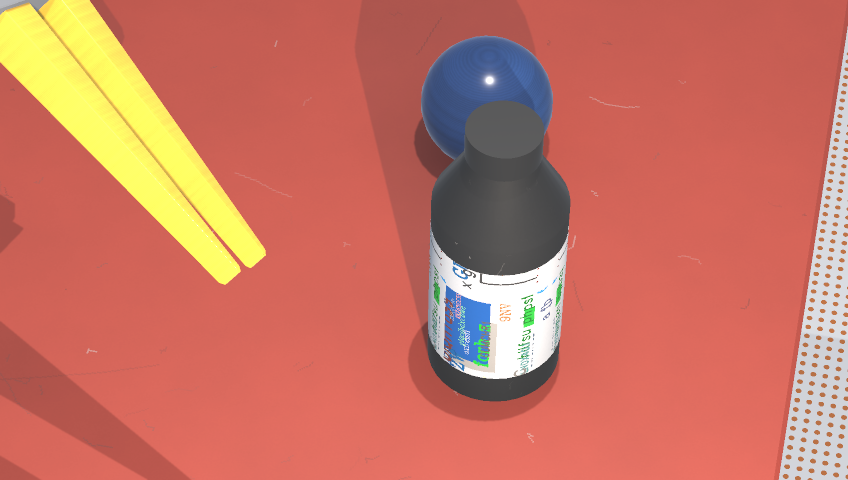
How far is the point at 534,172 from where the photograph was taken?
3.747ft

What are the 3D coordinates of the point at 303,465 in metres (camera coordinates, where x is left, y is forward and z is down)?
(0.048, 1.195, 0.090)

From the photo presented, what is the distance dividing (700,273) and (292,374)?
17.9 centimetres

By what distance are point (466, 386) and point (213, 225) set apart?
159 millimetres

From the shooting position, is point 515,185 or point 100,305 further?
point 100,305

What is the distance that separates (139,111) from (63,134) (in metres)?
0.21

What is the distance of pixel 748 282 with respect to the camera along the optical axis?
4.137 ft

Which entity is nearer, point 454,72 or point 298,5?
point 454,72

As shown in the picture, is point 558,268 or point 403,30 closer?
point 558,268

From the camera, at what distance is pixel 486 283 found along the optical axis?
1162mm

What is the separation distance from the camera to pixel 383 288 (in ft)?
4.12

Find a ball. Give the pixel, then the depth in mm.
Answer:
[478,84], 1260 mm

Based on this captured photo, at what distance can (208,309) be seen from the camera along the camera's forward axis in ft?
4.09

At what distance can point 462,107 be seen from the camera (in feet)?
4.14

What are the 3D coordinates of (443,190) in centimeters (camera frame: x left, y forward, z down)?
(-0.8, 115.7, -1.9)

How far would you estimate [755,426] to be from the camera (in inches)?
47.69

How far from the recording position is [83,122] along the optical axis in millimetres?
1069

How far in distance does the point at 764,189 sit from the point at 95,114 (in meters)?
0.35
